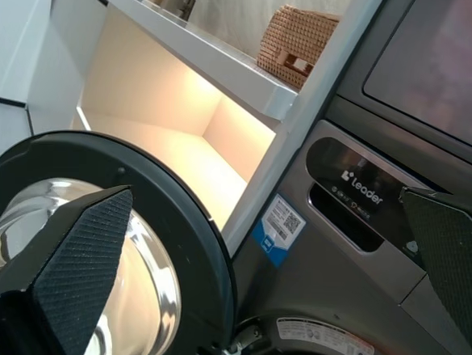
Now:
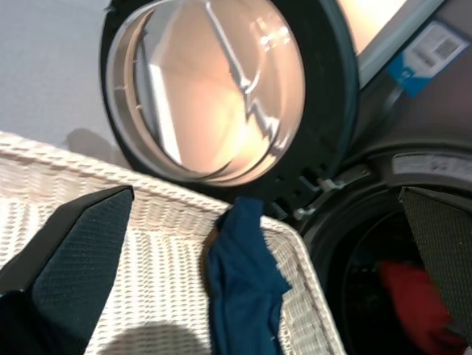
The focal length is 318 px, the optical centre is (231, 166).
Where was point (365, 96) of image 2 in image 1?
[239, 261]
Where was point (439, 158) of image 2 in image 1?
[312, 326]
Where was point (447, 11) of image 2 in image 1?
[284, 188]
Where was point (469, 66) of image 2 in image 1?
[313, 241]
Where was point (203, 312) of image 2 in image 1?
out of view
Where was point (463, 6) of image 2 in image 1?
[295, 186]
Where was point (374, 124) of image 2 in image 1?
[254, 288]
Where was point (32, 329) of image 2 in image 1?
on the gripper
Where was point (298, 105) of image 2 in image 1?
[176, 293]
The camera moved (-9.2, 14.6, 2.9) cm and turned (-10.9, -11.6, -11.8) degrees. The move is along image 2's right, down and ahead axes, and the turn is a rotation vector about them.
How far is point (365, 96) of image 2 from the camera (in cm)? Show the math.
Match in image 1: (239, 261)
Lens distortion: small
Corrected for the turn = (239, 261) rotated by (10.9, 11.6, 11.8) degrees = (289, 206)
Disparity in y = 206 - 96 = 110 px
Pixels from centre = 206 - 166 = 40 px
Depth = (focal length * move down - pixels from centre * move ahead) / disparity = (318 * 14.6 - 40 * 2.9) / 110 = (4642.8 - 116) / 110 = 4526.8 / 110 = 41.2 cm
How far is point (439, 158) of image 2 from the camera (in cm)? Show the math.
Match in image 1: (312, 326)
Lens distortion: small
Corrected for the turn = (312, 326) rotated by (10.9, 11.6, 11.8) degrees = (346, 283)
Disparity in y = 283 - 158 = 125 px
Pixels from centre = 283 - 166 = 117 px
Depth = (focal length * move down - pixels from centre * move ahead) / disparity = (318 * 14.6 - 117 * 2.9) / 125 = (4642.8 - 339.3) / 125 = 4303.5 / 125 = 34.4 cm
